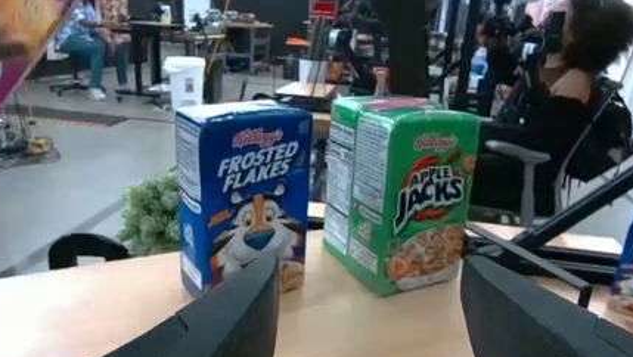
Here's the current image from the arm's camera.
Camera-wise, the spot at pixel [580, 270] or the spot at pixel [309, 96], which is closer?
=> spot at pixel [580, 270]
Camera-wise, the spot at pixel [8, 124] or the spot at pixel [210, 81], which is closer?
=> spot at pixel [8, 124]
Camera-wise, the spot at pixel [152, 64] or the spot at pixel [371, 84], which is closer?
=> spot at pixel [371, 84]
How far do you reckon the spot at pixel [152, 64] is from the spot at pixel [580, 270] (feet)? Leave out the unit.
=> 18.3
